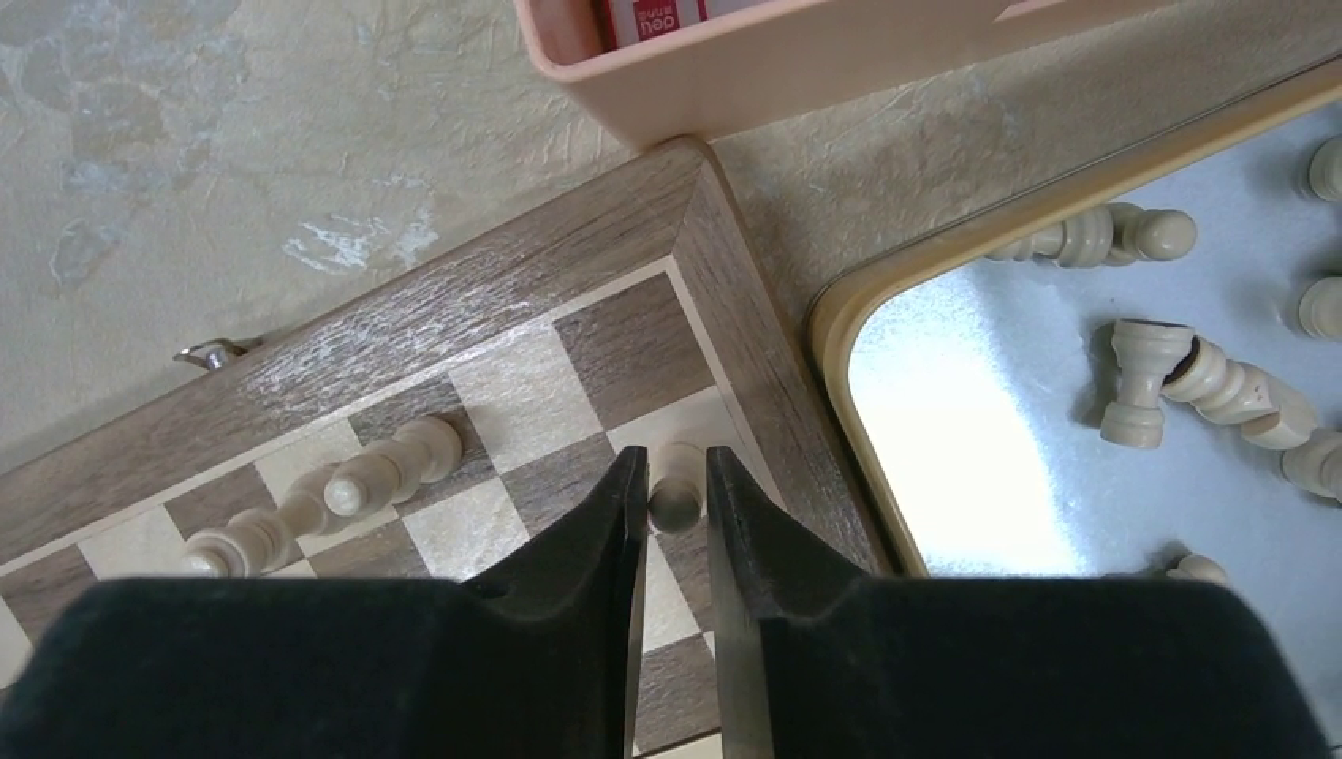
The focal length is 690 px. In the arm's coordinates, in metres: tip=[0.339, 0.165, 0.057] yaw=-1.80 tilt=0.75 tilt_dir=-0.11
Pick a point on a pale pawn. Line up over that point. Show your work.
Pale pawn: at (676, 492)
Where the gripper would land: (676, 460)
Offset right in the image ≈ 0.002 m
Offset up in the image ≈ -0.001 m
Image right, in the arm's axes = (cos(yaw), sin(yaw)) = (cos(-1.80), sin(-1.80)) = (-0.227, -0.974)
Image up, in the arm's axes = (-sin(yaw), cos(yaw)) = (0.974, -0.227)
Move = offset right × image right + offset up × image up = 0.002 × (-0.227, -0.974) + (-0.001) × (0.974, -0.227) = (-0.001, -0.002) m
New position = tip + move = (0.339, 0.165) + (-0.001, -0.002) = (0.338, 0.163) m
Distance to move = √((-0.001)² + (-0.002)²) = 0.002 m
Lined up before moving (within 0.02 m)? 0.002 < 0.02, so yes
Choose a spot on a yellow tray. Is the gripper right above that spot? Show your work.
Yellow tray: at (951, 475)
Where the gripper would land: (676, 460)
Offset right in the image ≈ 0.071 m
Offset up in the image ≈ -0.014 m
Image right, in the arm's axes = (cos(yaw), sin(yaw)) = (cos(-1.80), sin(-1.80)) = (-0.227, -0.974)
Image up, in the arm's axes = (-sin(yaw), cos(yaw)) = (0.974, -0.227)
Move = offset right × image right + offset up × image up = 0.071 × (-0.227, -0.974) + (-0.014) × (0.974, -0.227) = (-0.030, -0.066) m
New position = tip + move = (0.339, 0.165) + (-0.030, -0.066) = (0.309, 0.099) m
Distance to move = √((-0.030)² + (-0.066)²) = 0.072 m
Lined up (within 0.02 m)? 0.072 ≥ 0.02, so no
